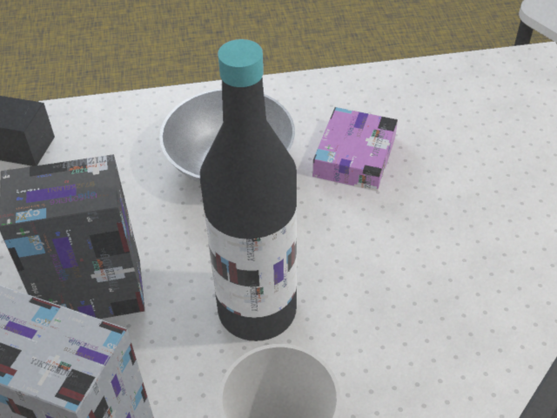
(1) Based on this photo, what's the distance between the box at [11, 130] and the bottle at [250, 205]? Give it in cm. Round it. Say it as you would aloud.
Solution: Thirty-eight centimetres.
(2) distance camera pixel [218, 293]
Give it in cm. Round it. Say it as you would aloud.
Solution: Seventy centimetres.
(3) Order the bottle at [250, 205] and the box at [11, 130] by distance to the camera: which is closest?
Solution: The bottle.
(4) What's the distance to pixel [117, 224] from the camera position? Give it in cm. Round it. Say it as you would aloud.
Solution: Sixty-five centimetres.
(5) I'm trying to figure out if pixel [16, 330] or pixel [317, 188] is closer to the camera. Which?
Solution: Pixel [16, 330].
(6) How far is pixel [317, 188] to pixel [147, 49]? Give it in cm. Round it. Say it as you would aloud.
Solution: One hundred forty-four centimetres.
